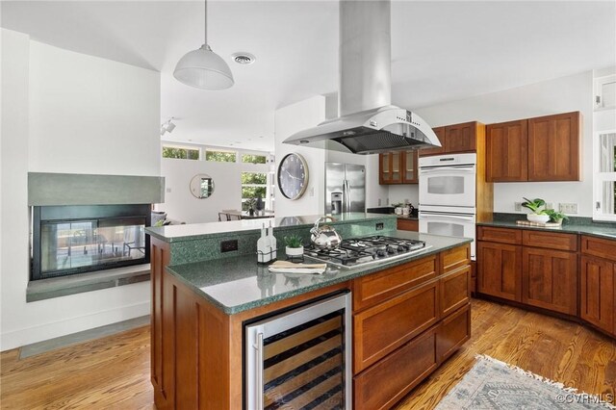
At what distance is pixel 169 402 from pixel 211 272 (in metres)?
0.80

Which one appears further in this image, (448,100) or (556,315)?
(448,100)

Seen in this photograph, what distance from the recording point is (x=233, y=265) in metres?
1.68

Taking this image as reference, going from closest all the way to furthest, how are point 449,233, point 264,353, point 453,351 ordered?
point 264,353
point 453,351
point 449,233

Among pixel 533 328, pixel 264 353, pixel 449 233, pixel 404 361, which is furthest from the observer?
pixel 449 233

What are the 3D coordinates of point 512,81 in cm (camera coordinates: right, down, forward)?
(250, -151, 373)

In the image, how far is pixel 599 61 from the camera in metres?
3.16

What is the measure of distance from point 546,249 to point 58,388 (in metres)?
4.48

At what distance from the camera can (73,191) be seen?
9.86ft

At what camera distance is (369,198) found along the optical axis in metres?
5.23

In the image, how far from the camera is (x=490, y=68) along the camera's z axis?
11.1 feet

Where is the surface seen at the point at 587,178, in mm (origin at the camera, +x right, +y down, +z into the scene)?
(3145, -298, 3428)

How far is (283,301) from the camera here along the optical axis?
4.26 feet

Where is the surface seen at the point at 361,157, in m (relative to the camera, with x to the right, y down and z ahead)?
(0.91, -0.81, 5.20)

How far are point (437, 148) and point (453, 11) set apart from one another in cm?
199

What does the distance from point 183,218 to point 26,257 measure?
557cm

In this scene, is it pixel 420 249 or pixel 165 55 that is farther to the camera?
pixel 165 55

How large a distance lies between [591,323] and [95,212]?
16.7 feet

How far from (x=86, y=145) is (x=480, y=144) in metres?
4.50

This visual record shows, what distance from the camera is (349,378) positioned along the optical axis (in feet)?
5.01

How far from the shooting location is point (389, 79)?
6.89 ft

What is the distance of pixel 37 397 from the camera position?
2.00 m
